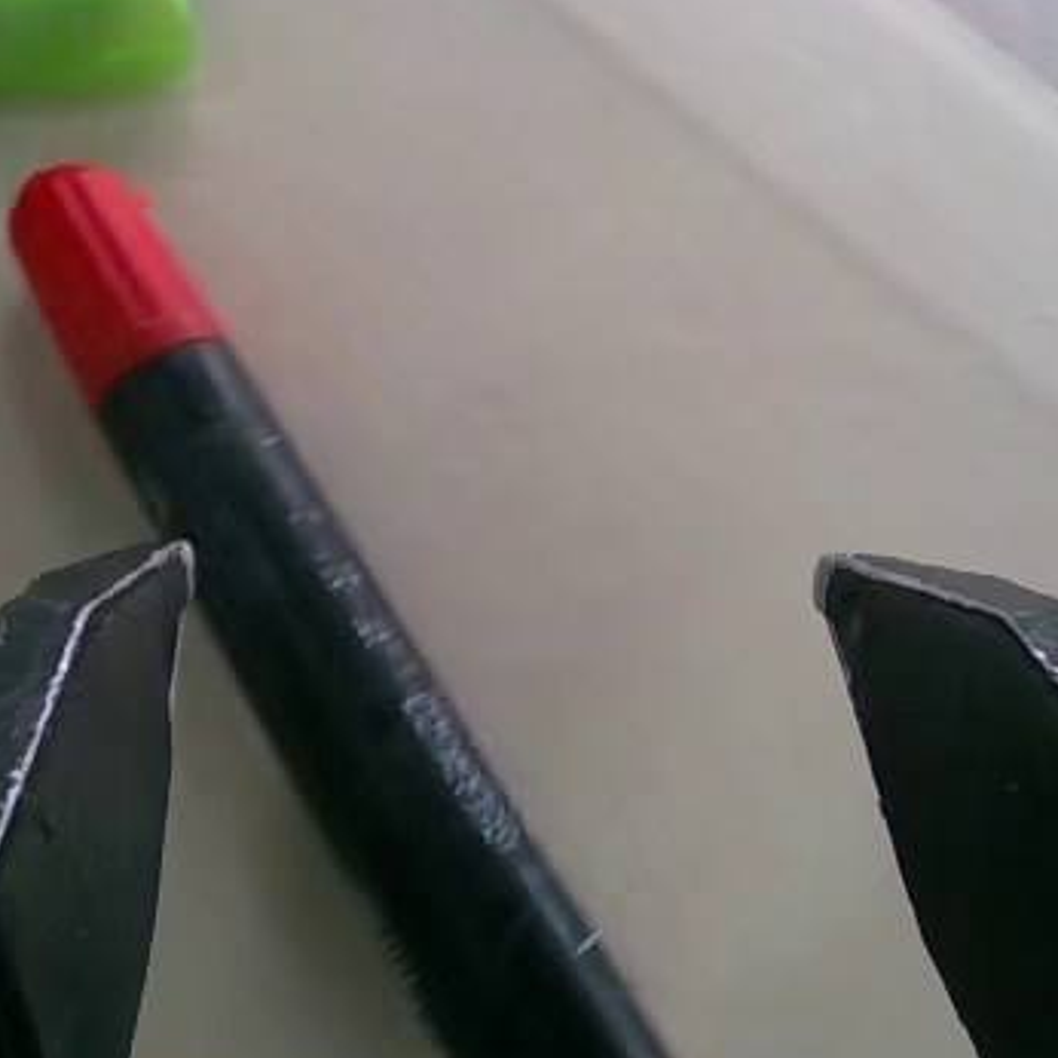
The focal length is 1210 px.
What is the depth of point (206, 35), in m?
0.171
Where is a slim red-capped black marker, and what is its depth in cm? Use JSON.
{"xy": [542, 1032], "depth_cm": 10.8}
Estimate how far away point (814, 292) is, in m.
0.158
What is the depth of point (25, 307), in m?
0.152
